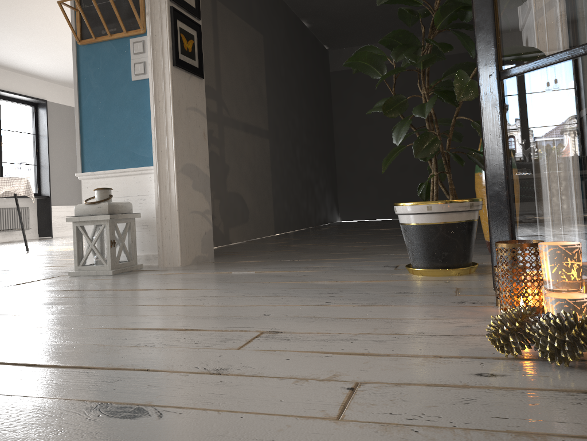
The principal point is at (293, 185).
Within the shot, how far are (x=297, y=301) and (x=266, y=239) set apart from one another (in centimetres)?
334

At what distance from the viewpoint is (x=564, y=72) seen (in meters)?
1.34

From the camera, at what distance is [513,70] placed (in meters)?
1.47

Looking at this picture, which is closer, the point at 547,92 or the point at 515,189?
the point at 547,92

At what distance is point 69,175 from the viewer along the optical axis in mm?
10191

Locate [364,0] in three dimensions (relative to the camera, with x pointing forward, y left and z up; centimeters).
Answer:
(679, -95, 248)

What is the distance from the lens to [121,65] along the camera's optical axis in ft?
10.2

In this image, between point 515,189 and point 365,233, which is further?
point 365,233

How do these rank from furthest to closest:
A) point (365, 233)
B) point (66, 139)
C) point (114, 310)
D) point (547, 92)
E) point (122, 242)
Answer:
1. point (66, 139)
2. point (365, 233)
3. point (122, 242)
4. point (114, 310)
5. point (547, 92)

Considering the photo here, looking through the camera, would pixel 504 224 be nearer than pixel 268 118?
Yes

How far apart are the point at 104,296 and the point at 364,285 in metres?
1.02

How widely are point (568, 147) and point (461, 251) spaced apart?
0.74 meters

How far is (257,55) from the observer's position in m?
5.57

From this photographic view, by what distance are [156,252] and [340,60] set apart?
6.59m

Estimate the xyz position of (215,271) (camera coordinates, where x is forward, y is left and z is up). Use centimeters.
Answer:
(255, 39, -43)

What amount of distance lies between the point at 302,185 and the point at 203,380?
19.6 feet

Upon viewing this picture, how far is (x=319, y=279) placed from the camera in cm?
208

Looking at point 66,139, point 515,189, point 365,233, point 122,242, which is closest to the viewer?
point 515,189

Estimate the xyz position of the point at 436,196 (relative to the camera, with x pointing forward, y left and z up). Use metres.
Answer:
(2.08, -0.59, -0.04)

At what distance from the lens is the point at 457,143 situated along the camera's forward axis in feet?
27.0

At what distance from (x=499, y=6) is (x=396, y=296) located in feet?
3.08

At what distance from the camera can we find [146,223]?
304cm

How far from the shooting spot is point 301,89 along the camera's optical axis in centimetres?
714
